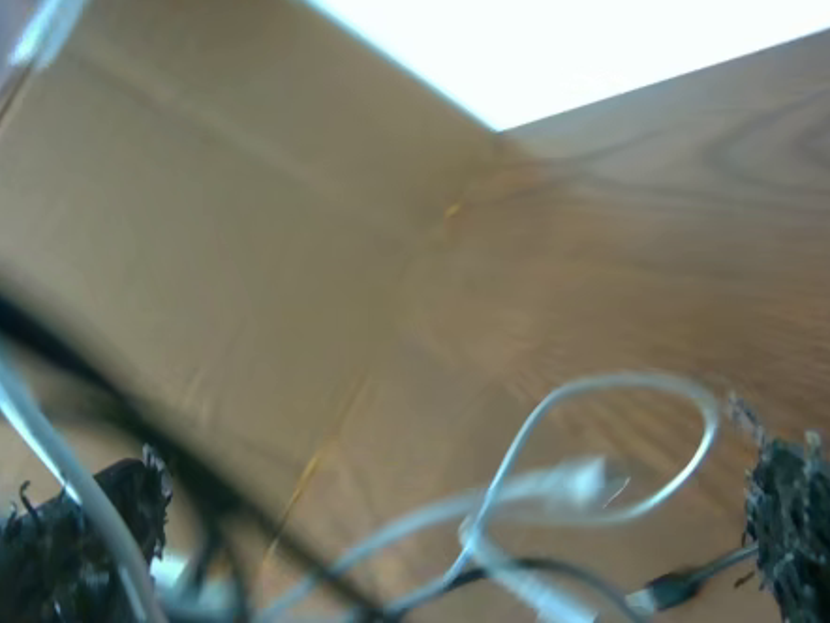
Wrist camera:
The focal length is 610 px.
(1) In this image, how far are the gripper's fingertips from the wooden side board at pixel (x=716, y=227)?
Solution: 16.1 in
